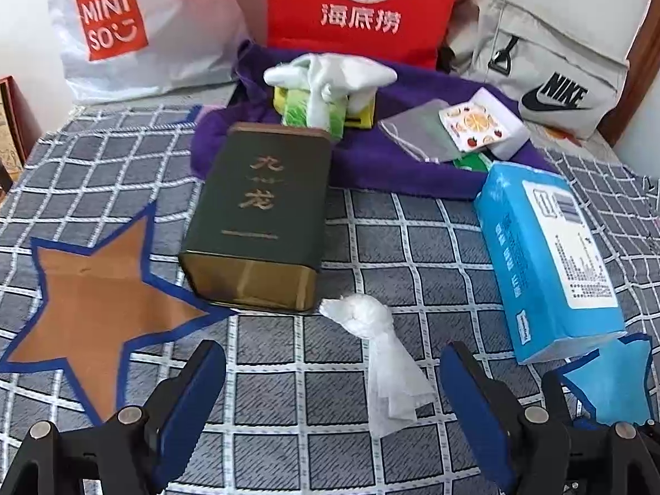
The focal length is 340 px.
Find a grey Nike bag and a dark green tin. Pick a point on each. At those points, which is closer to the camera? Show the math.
Grey Nike bag: at (538, 64), depth ≈ 36.2 cm
Dark green tin: at (260, 215), depth ≈ 18.7 cm
Comparison: 18.7 < 36.2
Closer to the camera: dark green tin
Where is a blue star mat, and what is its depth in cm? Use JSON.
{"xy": [610, 380], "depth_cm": 21.0}
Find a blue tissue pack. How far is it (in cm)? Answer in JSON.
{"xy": [550, 253], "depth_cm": 20.7}
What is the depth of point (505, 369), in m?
0.215
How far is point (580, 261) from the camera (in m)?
0.207
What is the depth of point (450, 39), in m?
0.388
